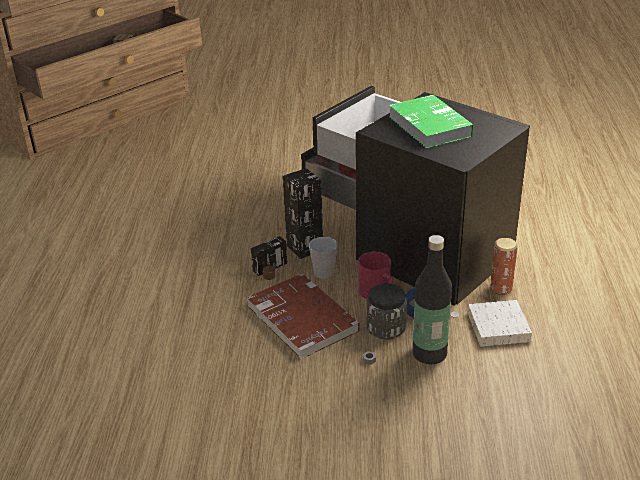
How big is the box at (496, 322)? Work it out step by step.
Physical size: about 12.0 cm
Edge pixels: (472, 325), (525, 320)
Size in pixels = sqrt((525 - 472)^2 + (325 - 320)^2) = 53 px
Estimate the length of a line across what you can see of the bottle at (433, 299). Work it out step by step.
Physical size: about 7.2 cm
Edge pixels: (415, 298), (450, 300)
Size in pixels = sqrt((450 - 415)^2 + (300 - 298)^2) = 35 px
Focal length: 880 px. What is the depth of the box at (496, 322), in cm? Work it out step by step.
Depth = focal length * physical size / size in pixels = 880 * 12.0 / 53 = 199.2 cm
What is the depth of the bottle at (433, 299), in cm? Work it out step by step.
Depth = focal length * physical size / size in pixels = 880 * 7.2 / 35 = 181.0 cm
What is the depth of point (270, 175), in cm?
258.0
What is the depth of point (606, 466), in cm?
165.1
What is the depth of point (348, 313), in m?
2.004
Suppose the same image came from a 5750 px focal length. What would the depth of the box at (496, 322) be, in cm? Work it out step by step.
Depth = focal length * physical size / size in pixels = 5750 * 12.0 / 53 = 1301.9 cm
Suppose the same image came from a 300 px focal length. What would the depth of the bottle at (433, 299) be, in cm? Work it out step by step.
Depth = focal length * physical size / size in pixels = 300 * 7.2 / 35 = 61.7 cm
